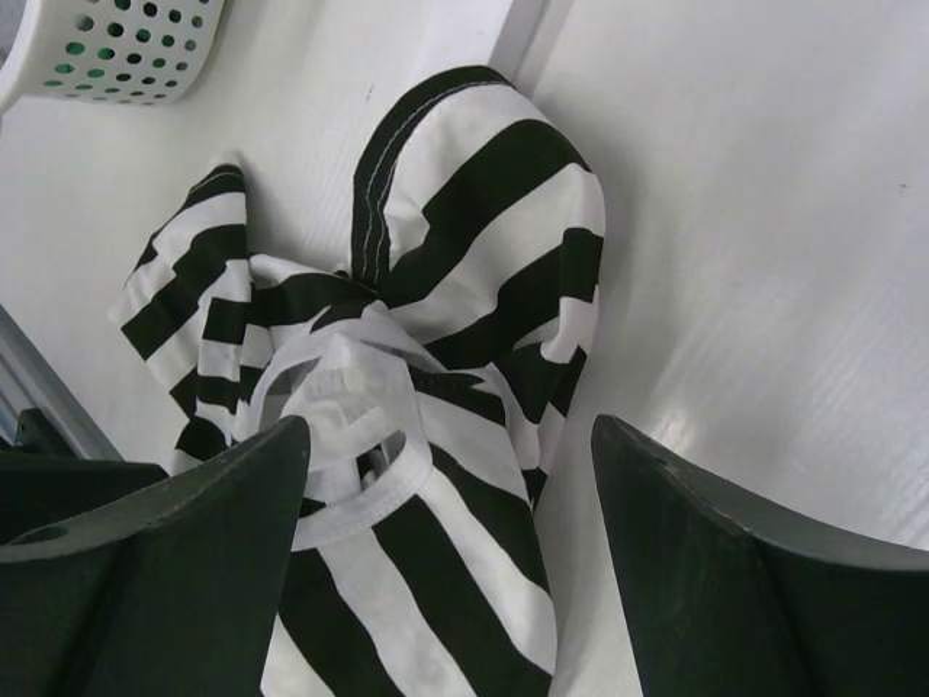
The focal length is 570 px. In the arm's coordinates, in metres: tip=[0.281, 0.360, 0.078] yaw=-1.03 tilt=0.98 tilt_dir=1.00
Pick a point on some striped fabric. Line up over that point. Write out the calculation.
Striped fabric: at (417, 598)
Going straight down, the gripper lands at: (484, 422)
Error right in the picture ≈ -0.025 m
Error up in the picture ≈ -0.059 m
Picture right, in the arm's axes = (cos(yaw), sin(yaw)) = (cos(-1.03), sin(-1.03)) = (0.515, -0.857)
Picture up, in the arm's axes = (-sin(yaw), cos(yaw)) = (0.857, 0.515)
Move = error right × picture right + error up × picture up = -0.025 × (0.515, -0.857) + (-0.059) × (0.857, 0.515) = (-0.063, -0.009) m
New position = tip + move = (0.281, 0.360) + (-0.063, -0.009) = (0.218, 0.351) m
Distance to move = √((-0.063)² + (-0.009)²) = 0.064 m
Lined up already (within 0.02 m)? 0.064 ≥ 0.02, so no
